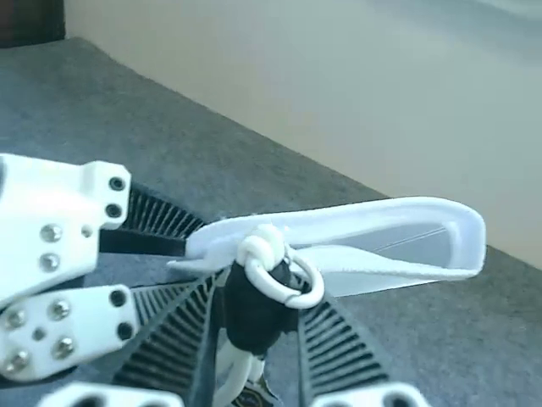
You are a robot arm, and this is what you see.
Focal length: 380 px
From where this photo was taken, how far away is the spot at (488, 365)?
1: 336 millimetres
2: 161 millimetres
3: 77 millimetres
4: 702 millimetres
1
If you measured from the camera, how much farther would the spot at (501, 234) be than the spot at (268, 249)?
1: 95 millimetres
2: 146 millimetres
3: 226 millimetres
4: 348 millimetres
4
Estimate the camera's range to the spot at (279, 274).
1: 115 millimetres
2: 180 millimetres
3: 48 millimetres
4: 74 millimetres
1
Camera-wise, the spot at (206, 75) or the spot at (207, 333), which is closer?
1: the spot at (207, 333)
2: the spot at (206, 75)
1
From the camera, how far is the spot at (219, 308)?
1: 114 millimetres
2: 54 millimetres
1
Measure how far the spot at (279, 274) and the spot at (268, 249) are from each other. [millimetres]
8 millimetres
